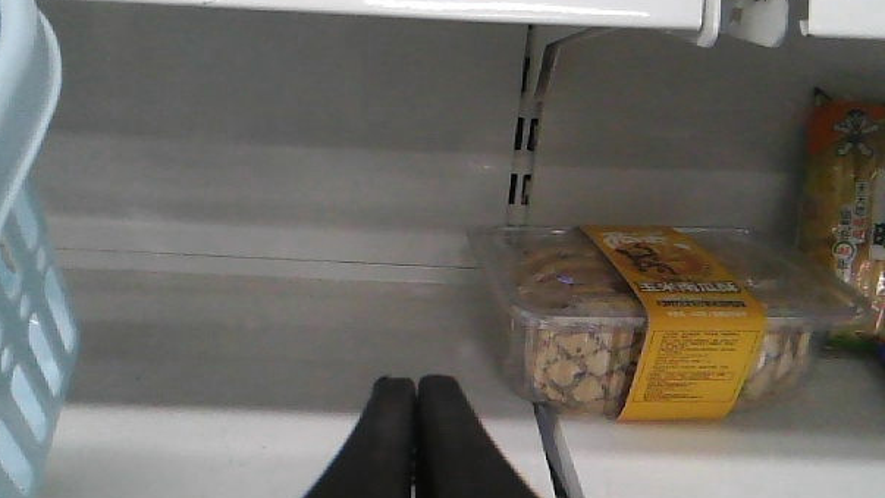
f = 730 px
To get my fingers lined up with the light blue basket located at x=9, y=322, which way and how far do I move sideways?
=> The lateral move that lines the hand up with the light blue basket located at x=9, y=322 is 4.7 in to the left.
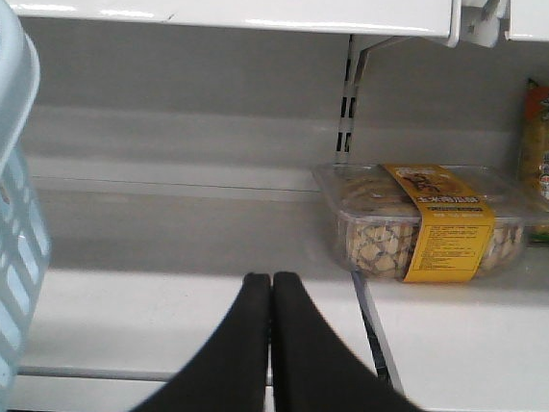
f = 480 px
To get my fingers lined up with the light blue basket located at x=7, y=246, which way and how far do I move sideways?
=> The lateral move that lines the hand up with the light blue basket located at x=7, y=246 is 4.7 in to the left.
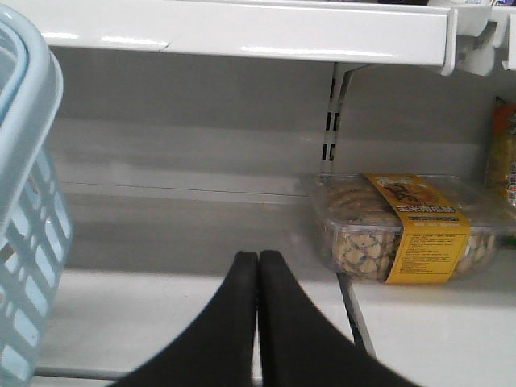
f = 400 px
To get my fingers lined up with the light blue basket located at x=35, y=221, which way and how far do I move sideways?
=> The lateral move that lines the hand up with the light blue basket located at x=35, y=221 is 4.7 in to the left.
